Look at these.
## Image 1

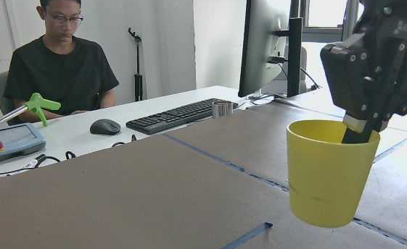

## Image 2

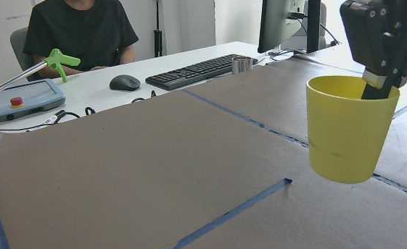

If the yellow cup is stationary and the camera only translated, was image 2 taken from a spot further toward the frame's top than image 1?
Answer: no
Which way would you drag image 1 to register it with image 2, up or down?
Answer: up
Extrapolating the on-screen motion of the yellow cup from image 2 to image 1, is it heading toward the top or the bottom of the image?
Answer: the bottom
